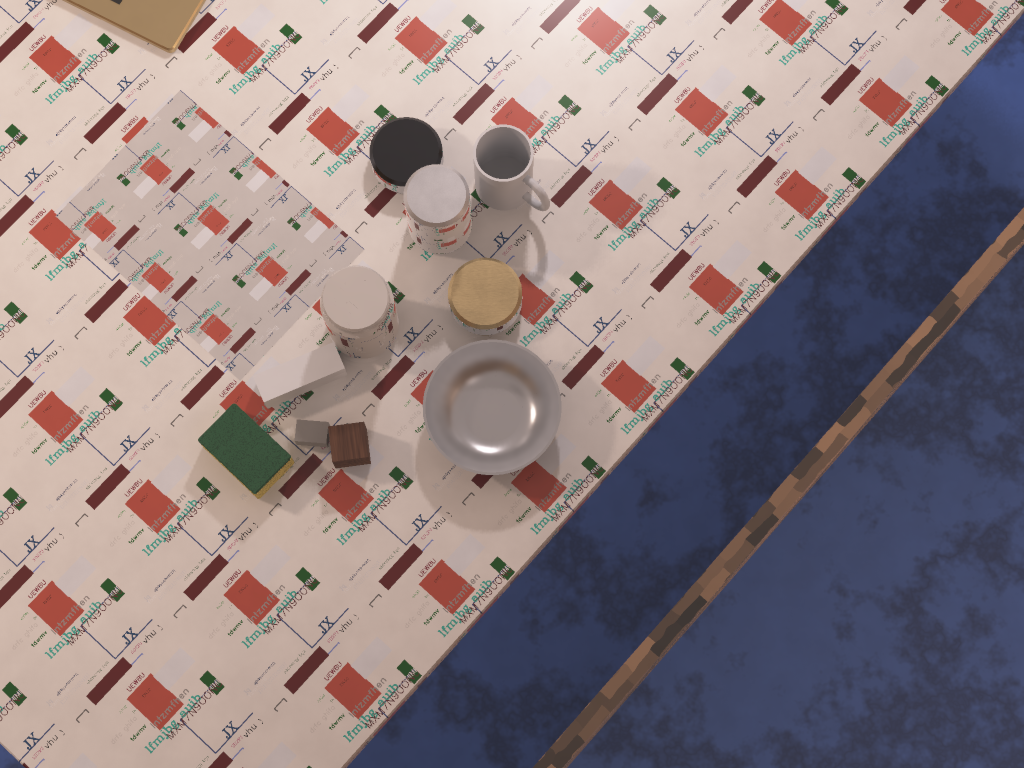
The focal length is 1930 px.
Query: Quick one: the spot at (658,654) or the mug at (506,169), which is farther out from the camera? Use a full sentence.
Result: Of the mug at (506,169) and the spot at (658,654), the more remote from the camera is the mug at (506,169).
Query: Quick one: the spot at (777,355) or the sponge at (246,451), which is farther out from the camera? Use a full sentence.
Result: Of the sponge at (246,451) and the spot at (777,355), the more remote from the camera is the spot at (777,355).
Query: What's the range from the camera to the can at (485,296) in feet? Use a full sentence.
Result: The can at (485,296) appears at a camera distance of 7.2 feet.
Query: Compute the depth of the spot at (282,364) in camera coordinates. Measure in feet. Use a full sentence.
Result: The distance from the camera to the spot at (282,364) is 7.1 feet.
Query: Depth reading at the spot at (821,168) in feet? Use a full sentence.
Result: In camera coordinates, the spot at (821,168) has a depth of 7.4 feet.
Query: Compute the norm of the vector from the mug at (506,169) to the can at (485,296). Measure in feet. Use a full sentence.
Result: A string stretched from the mug at (506,169) to the can at (485,296) would measure 0.5 feet.
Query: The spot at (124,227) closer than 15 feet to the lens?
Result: yes
